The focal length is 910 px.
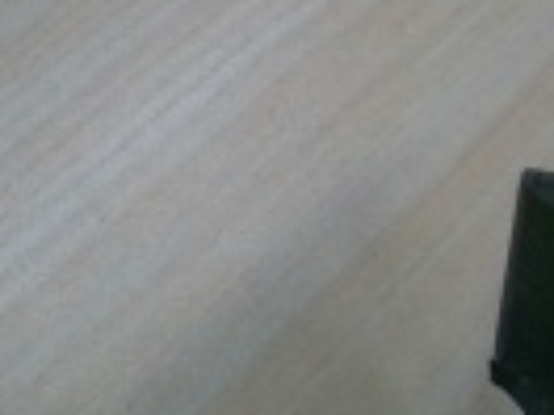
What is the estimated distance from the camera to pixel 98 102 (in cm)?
12.4

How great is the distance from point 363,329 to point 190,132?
3.4 centimetres

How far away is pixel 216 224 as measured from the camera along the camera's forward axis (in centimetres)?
12.1

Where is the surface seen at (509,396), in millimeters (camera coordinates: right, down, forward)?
(26, 22, 114)

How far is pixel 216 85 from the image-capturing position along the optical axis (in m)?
0.130

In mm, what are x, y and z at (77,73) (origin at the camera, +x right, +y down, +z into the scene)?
(-28, -19, 124)

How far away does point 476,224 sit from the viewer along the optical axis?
0.433 ft

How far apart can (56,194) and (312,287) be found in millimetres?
35

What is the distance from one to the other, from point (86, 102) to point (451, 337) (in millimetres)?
57

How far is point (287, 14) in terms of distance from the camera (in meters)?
0.138

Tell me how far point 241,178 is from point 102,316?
0.027 metres

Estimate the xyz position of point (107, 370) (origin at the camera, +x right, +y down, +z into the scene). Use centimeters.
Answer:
(-2.1, 2.0, 10.9)

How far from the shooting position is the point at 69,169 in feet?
0.389

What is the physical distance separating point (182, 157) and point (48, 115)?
0.063 feet

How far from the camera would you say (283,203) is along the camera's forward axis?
12.5 cm

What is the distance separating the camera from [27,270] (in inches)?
4.39

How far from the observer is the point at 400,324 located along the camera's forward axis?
0.403 feet
